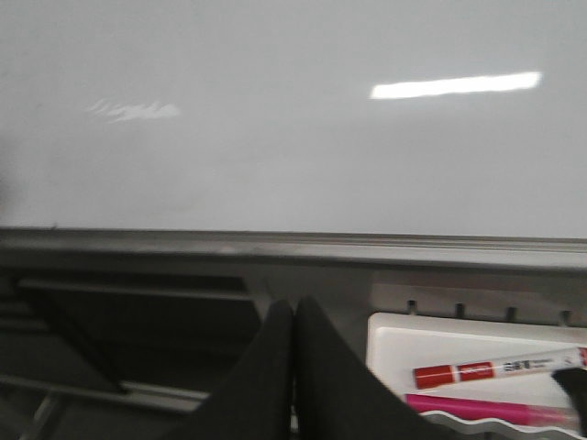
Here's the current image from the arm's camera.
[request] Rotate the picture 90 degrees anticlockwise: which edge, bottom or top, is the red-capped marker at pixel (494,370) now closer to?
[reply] top
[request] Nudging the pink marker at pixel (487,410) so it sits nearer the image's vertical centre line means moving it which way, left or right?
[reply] left
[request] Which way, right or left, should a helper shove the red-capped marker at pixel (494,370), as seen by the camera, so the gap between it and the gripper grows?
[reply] right
